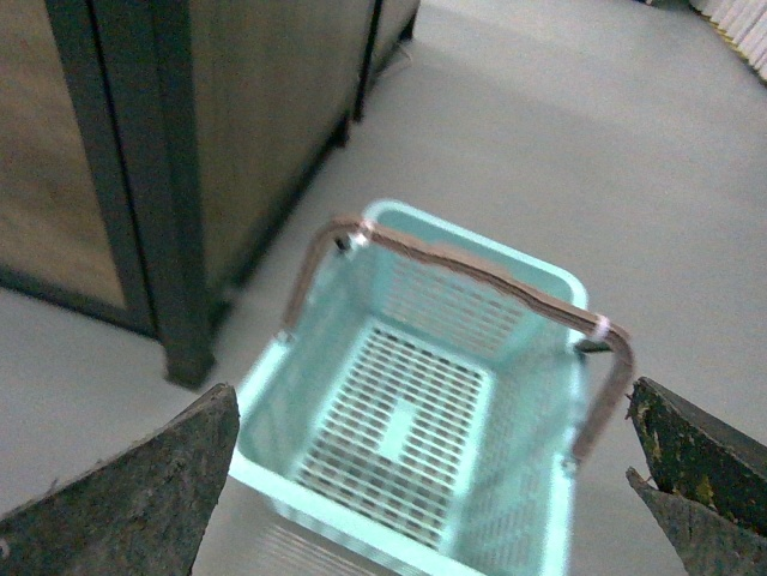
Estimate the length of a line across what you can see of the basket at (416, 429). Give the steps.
Actual span ≈ 28.2 cm
Opposite edges: (276, 337), (579, 462)
Span in pixels = √((579 - 276)² + (462 - 337)²) = 328 px
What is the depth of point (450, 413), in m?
0.641
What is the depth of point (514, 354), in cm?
65.3
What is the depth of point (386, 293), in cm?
67.3
